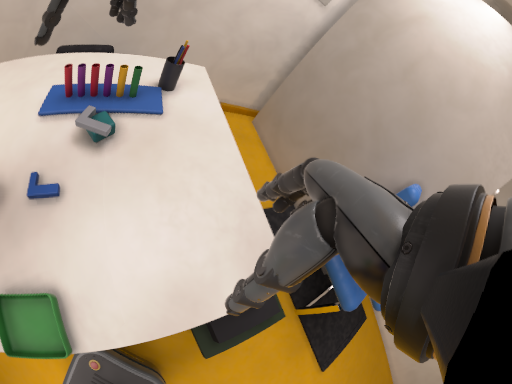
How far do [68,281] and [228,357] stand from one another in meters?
1.035

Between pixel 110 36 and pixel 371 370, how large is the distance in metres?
3.821

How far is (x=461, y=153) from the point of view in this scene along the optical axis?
2.170 ft

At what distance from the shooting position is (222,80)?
5.294 feet

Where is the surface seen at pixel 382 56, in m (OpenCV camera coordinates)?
(0.904, -0.969, 0.941)

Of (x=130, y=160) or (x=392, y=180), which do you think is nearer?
(x=130, y=160)

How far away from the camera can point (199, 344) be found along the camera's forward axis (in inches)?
17.96

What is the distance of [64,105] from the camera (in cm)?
27.4

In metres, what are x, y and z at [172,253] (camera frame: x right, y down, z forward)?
(-0.149, 0.110, 0.313)

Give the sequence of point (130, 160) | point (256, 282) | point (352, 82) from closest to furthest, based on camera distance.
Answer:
point (256, 282)
point (130, 160)
point (352, 82)

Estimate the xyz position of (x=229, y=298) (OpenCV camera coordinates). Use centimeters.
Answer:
(-2.0, 8.0, 13.1)

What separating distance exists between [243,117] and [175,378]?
7.665ft

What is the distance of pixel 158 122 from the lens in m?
0.437

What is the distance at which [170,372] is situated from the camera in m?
0.618

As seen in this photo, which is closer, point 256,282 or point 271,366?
point 256,282

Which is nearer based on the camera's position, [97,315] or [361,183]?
[361,183]

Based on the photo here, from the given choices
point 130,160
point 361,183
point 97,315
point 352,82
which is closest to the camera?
point 361,183

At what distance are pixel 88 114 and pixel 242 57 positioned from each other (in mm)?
1580

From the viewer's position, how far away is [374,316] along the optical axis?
1.637 meters

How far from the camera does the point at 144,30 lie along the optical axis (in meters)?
0.876

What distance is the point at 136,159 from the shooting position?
0.357 meters

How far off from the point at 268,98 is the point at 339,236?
2.265m

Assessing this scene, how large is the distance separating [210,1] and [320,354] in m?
2.716
